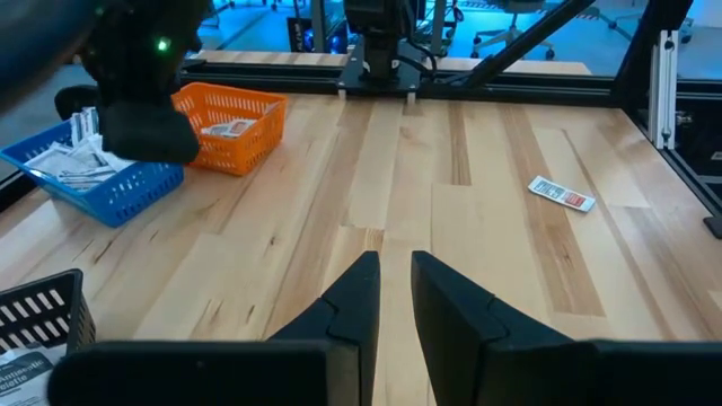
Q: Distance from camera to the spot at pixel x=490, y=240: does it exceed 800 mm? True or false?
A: False.
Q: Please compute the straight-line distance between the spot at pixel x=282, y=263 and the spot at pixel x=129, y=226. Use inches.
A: 6.9 in.
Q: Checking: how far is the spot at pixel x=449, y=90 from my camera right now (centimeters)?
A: 57.7 cm.
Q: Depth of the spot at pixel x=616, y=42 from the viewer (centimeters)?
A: 316.0 cm.
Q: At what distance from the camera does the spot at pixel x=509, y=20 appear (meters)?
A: 3.157 m.
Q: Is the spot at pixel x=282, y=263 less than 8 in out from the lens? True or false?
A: False.
